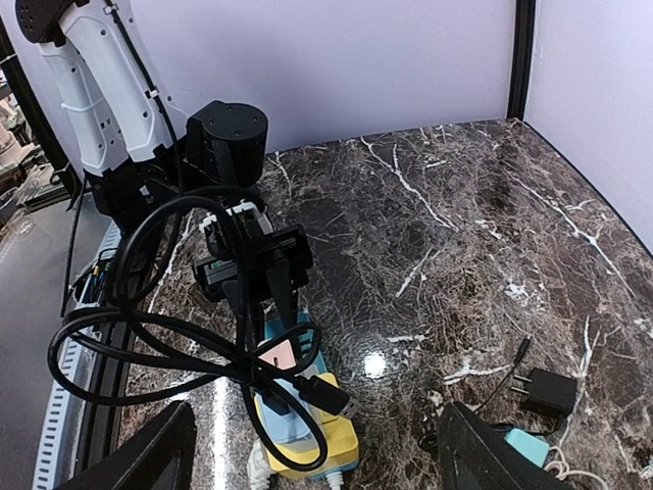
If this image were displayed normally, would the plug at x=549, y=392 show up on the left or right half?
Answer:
right
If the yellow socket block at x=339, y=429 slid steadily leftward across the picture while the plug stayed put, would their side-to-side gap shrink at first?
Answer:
no
